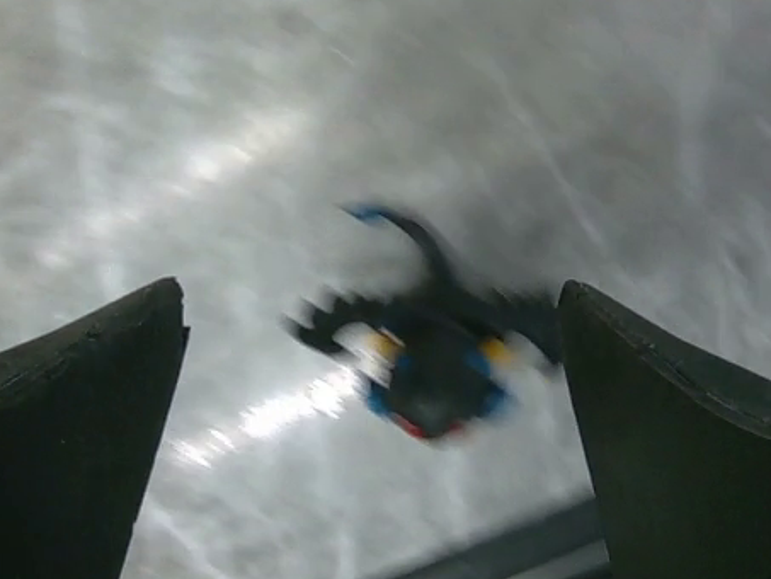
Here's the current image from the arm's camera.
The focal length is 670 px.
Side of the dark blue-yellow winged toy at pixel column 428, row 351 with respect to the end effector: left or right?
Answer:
right
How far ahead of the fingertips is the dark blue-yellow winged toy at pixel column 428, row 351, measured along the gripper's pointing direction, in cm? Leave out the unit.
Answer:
1.4
